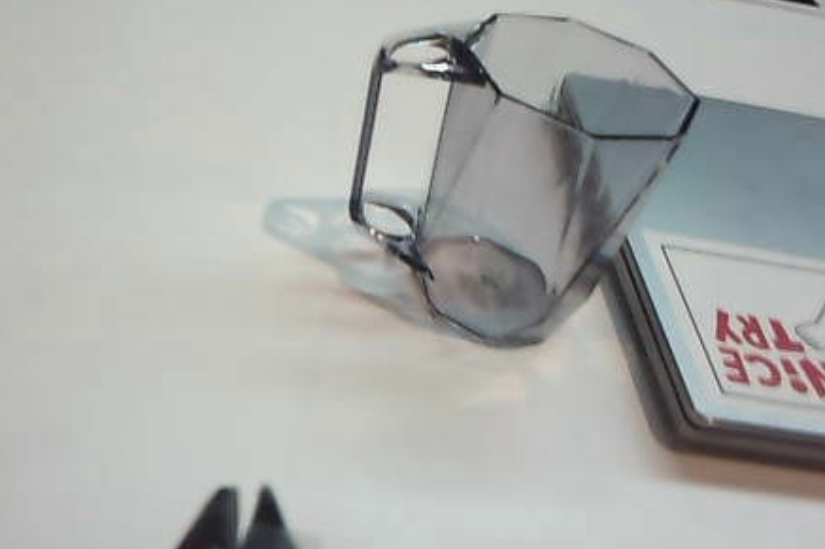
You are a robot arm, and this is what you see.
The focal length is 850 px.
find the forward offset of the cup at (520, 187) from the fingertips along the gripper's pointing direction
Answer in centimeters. 17.8 cm
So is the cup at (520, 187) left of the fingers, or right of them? right
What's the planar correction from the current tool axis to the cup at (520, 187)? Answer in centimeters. right 7.0 cm and down 5.9 cm
